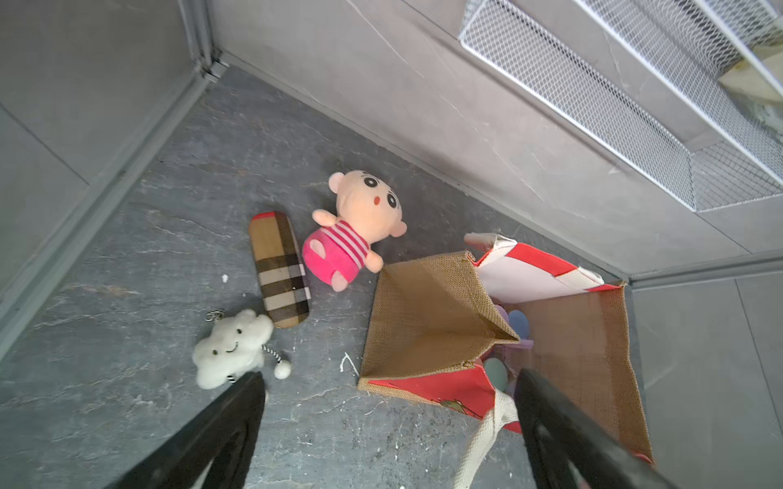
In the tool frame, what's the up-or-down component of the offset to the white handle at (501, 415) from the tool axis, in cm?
down: 14.2

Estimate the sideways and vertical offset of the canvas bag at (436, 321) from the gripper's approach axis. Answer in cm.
right: 6.1, then down: 17.3

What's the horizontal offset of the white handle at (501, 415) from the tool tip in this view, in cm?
right: 9.3

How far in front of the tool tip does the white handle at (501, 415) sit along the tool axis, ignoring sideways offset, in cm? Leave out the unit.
7.8

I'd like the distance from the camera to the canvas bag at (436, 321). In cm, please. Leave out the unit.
36.4

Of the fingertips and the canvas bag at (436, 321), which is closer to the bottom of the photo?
the fingertips

